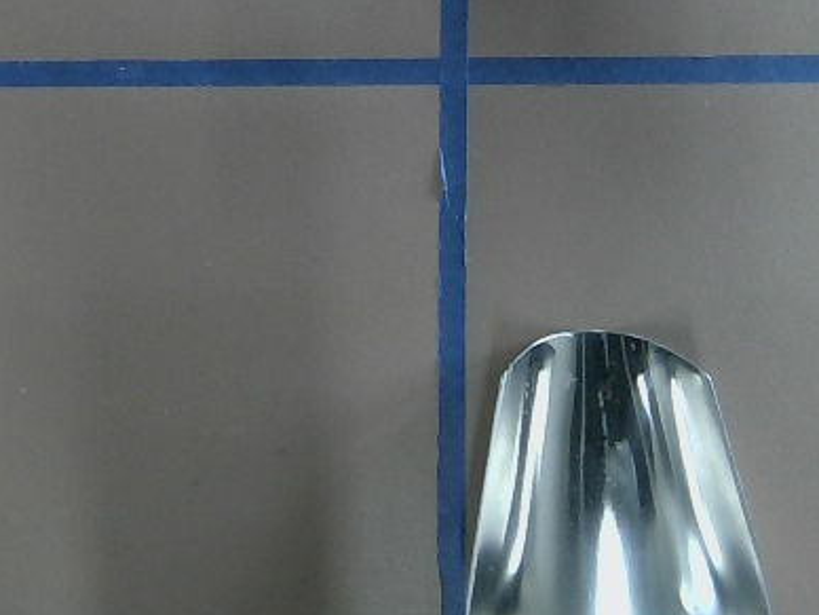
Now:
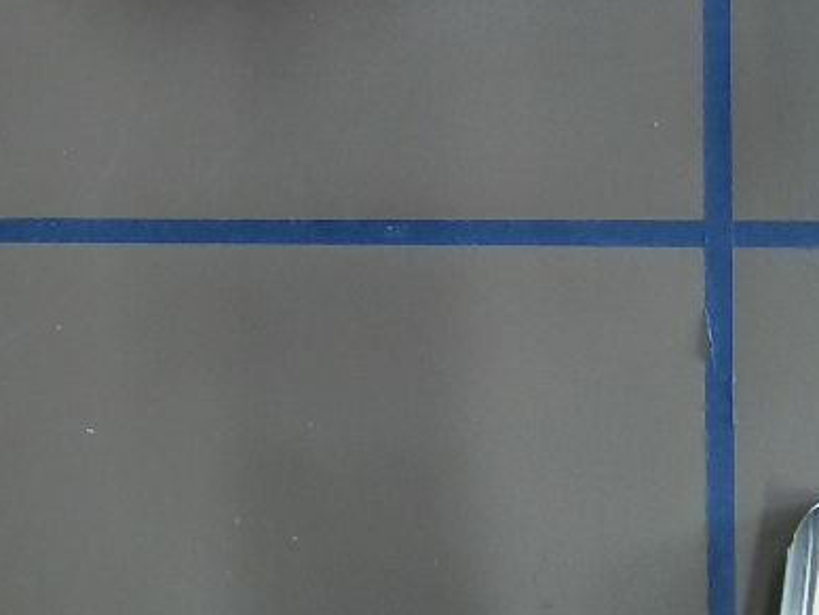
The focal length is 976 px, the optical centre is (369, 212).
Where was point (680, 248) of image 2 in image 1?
[416, 86]
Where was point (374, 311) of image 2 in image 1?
[106, 155]
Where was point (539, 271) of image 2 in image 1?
[274, 112]
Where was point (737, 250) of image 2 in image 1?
[472, 88]
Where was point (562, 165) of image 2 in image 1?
[299, 3]
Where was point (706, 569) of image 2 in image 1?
[436, 409]
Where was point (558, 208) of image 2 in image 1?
[294, 47]
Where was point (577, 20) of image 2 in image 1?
out of view
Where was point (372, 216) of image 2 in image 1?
[104, 57]
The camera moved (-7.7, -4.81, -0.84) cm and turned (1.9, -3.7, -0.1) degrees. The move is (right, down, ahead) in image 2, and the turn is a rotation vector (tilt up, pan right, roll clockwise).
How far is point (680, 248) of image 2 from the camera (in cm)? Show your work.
In image 1: (416, 86)
Lens distortion: small
With the camera's turn undone = (416, 86) rotated by (-1.9, 3.7, 0.1) degrees = (479, 118)
Disparity in x = 479 - 680 = -201 px
Pixels from centre = 479 - 369 = 110 px
Depth = (focal length * move right - pixels from centre * move ahead) / disparity = (976 * (-7.7) - 110 * (-0.84)) / (-201) = (-7515.2 - (-92.4)) / (-201) = -7422.8 / (-201) = 36.9 cm
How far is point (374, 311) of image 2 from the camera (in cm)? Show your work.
In image 1: (106, 155)
Lens distortion: small
With the camera's turn undone = (106, 155) rotated by (-1.9, 3.7, 0.1) degrees = (173, 188)
Disparity in x = 173 - 374 = -201 px
Pixels from centre = 173 - 369 = -196 px
Depth = (focal length * move right - pixels from centre * move ahead) / disparity = (976 * (-7.7) - (-196) * (-0.84)) / (-201) = (-7515.2 - 164.64) / (-201) = -7679.84 / (-201) = 38.2 cm
